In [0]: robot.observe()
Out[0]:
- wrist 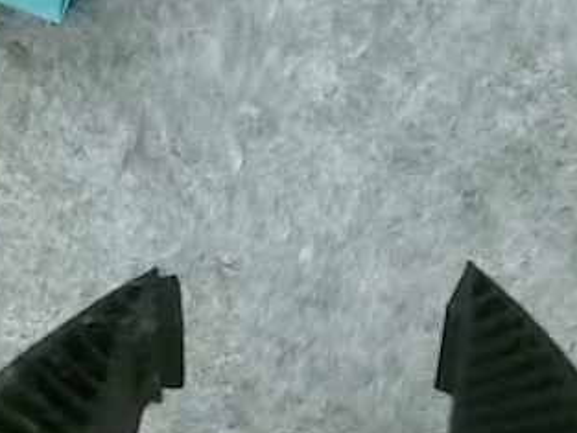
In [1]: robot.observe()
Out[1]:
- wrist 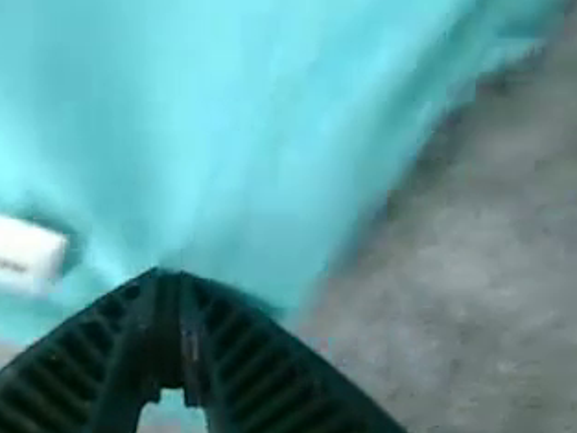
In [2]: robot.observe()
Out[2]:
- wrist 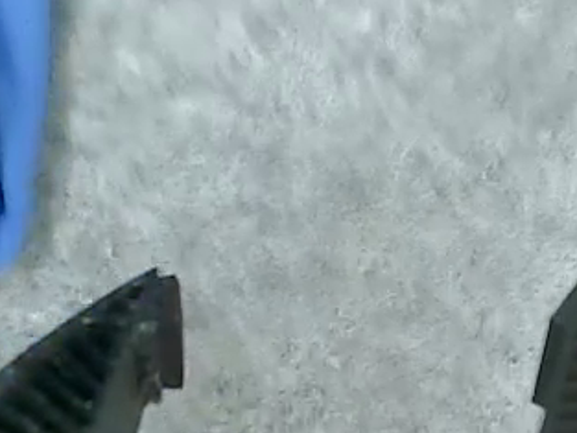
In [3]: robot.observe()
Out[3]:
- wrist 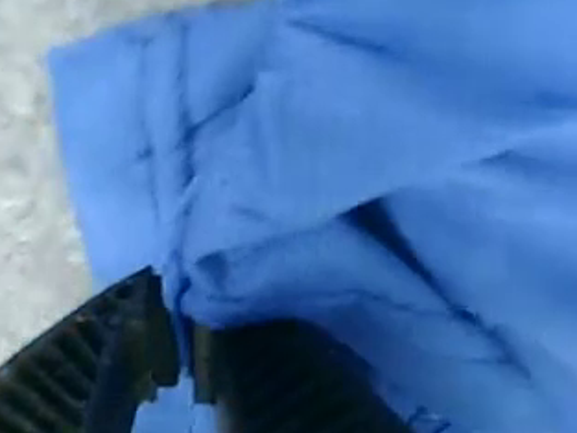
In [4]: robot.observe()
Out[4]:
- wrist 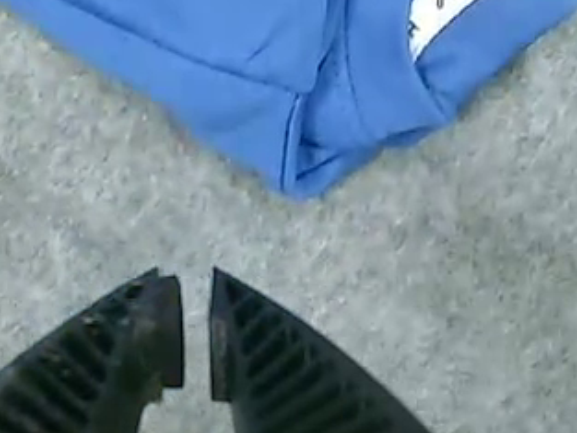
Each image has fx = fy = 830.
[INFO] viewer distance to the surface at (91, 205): 0.236 meters
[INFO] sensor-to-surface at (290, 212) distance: 0.249 meters
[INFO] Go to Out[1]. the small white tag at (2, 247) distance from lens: 0.157 meters
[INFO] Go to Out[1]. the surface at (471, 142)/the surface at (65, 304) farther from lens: The surface at (65, 304)
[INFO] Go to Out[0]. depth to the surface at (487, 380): 0.108 meters
